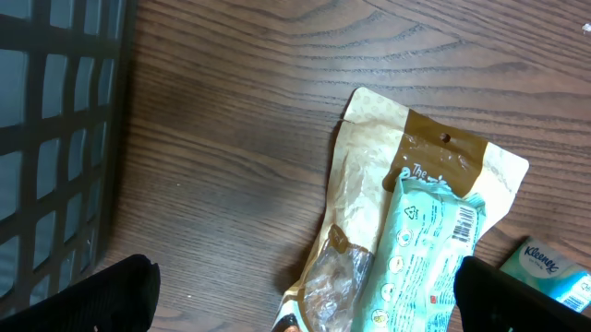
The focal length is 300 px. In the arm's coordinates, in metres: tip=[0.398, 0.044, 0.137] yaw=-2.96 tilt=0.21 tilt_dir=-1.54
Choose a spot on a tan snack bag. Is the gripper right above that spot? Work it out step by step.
Tan snack bag: at (369, 175)
Where the gripper would land: (290, 164)
Error right in the image ≈ 0.056 m
Error up in the image ≈ -0.002 m
Image right, in the arm's axes = (cos(yaw), sin(yaw)) = (cos(-2.96), sin(-2.96)) = (-0.984, -0.181)
Image up, in the arm's axes = (-sin(yaw), cos(yaw)) = (0.181, -0.984)
Move = error right * image right + error up * image up = 0.056 * (-0.984, -0.181) + (-0.002) * (0.181, -0.984) = (-0.055, -0.008) m
Goal = tip + move = (0.398, 0.044) + (-0.055, -0.008) = (0.343, 0.036) m
Length of the move = sqrt((-0.055)^2 + (-0.008)^2) = 0.056 m
Lined up (within 0.02 m)? 0.056 >= 0.02, so no
